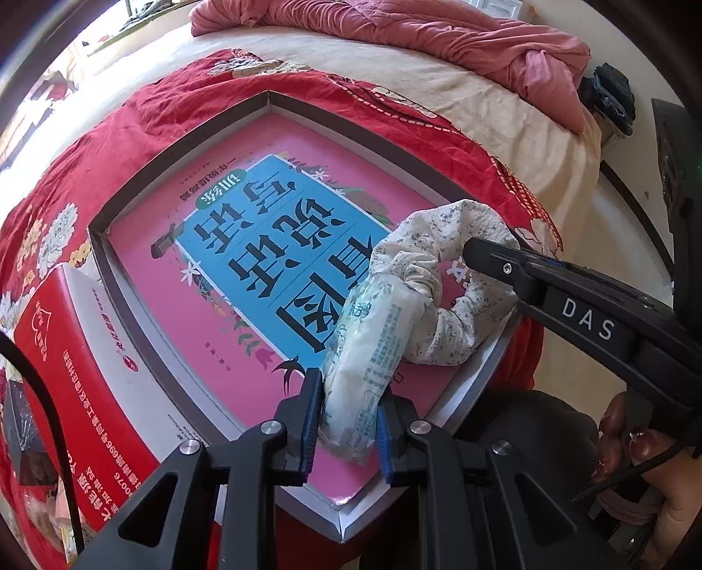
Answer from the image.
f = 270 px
The tissue pack at pixel (369, 347) and the tray at pixel (184, 145) differ in depth, and the closer of them is the tissue pack.
Comparing the surface at (337, 160) and the surface at (482, 378), the smaller distance from the camera belongs to the surface at (482, 378).
The depth of the surface at (561, 285) is 2.5 inches.
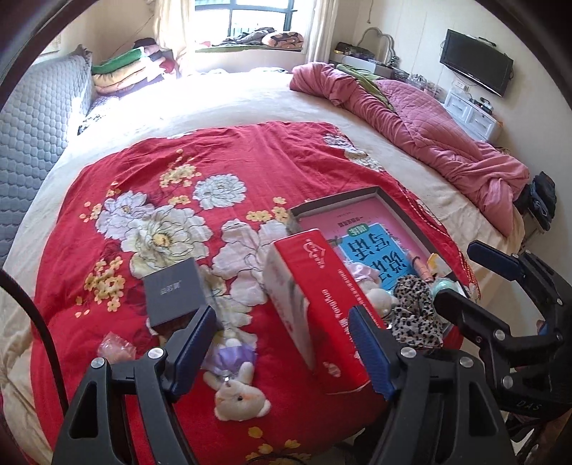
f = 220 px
The bunched pink quilt at pixel (429, 122) and the purple dress at pixel (234, 357) differ in depth, and the closer of them is the purple dress.
Comparing the red floral sheet at pixel (186, 154) and the small grey box at pixel (175, 293), the smaller distance from the camera belongs to the small grey box.
The depth of the surface at (219, 370) is 8.4 inches.
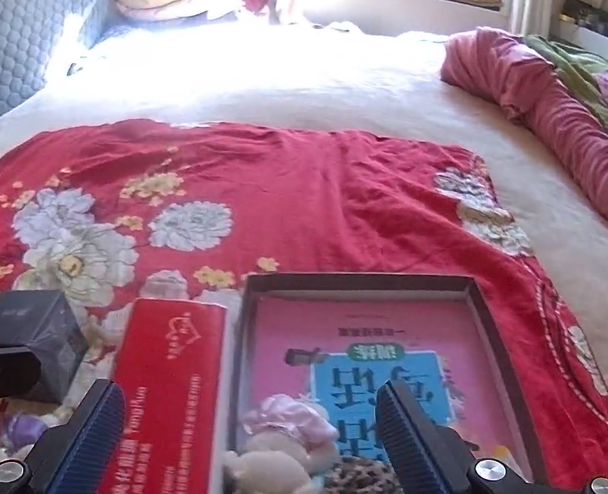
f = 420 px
The pink dress at pixel (289, 417) and the tray at pixel (365, 282) differ in depth, and the closer of them is the pink dress.
Comparing the surface at (314, 381) and the surface at (415, 27), the smaller distance from the camera belongs to the surface at (314, 381).
The depth of the surface at (387, 431) is 4.0 inches.
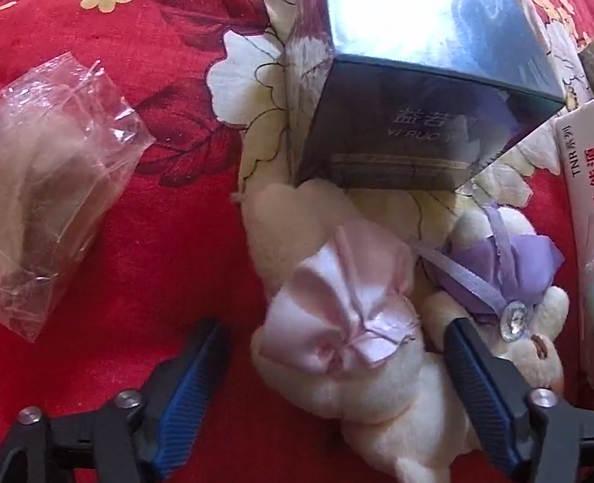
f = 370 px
The surface at (452, 134) and the dark box at pixel (419, 59) differ in depth, and the closer of them is the dark box at pixel (419, 59).
Comparing the pink bow at pixel (341, 335) and the surface at (593, 252), the smaller distance from the camera belongs to the pink bow at pixel (341, 335).
The depth of the surface at (140, 378) is 4.2 inches.
